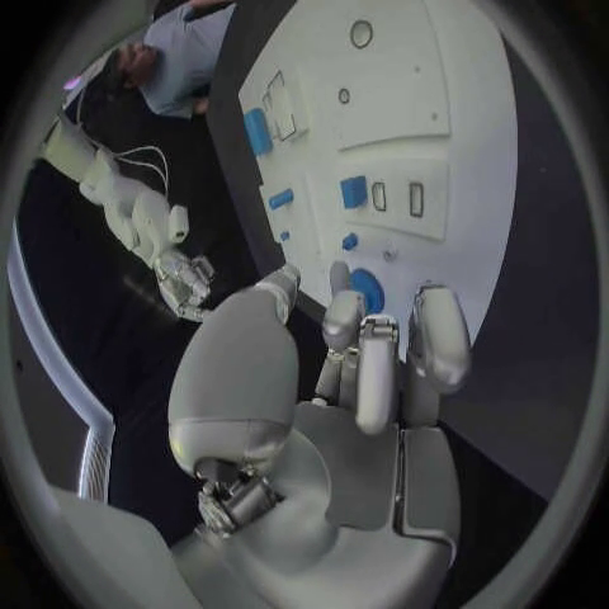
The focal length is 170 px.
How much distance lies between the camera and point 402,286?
17.4 centimetres

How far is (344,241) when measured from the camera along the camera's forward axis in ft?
0.65

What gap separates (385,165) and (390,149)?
0.042 feet

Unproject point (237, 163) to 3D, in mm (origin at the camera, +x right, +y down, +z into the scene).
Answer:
(-183, -300, 373)

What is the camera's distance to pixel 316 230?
25.0 cm

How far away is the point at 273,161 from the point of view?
251 mm

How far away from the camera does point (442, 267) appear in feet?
0.41

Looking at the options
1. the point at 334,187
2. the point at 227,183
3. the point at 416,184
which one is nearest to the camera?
the point at 416,184

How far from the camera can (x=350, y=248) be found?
0.657ft

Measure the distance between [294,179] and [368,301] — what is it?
0.571 ft

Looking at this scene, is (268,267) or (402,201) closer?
(402,201)

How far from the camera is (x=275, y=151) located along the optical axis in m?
0.23

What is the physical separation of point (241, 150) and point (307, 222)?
0.836ft

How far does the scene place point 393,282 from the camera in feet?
0.60

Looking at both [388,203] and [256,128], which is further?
[256,128]

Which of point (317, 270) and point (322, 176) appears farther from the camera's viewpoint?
point (317, 270)

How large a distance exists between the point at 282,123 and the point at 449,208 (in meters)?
0.20

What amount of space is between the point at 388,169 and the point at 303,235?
0.573ft

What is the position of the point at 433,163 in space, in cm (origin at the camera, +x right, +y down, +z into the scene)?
(9.4, -8.5, 9.0)

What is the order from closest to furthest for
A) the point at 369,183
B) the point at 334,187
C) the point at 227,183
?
the point at 369,183 < the point at 334,187 < the point at 227,183

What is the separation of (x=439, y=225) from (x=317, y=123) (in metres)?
0.15

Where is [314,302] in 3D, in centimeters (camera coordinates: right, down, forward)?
(1.5, -0.5, 38.9)

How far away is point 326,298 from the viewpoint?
327 mm
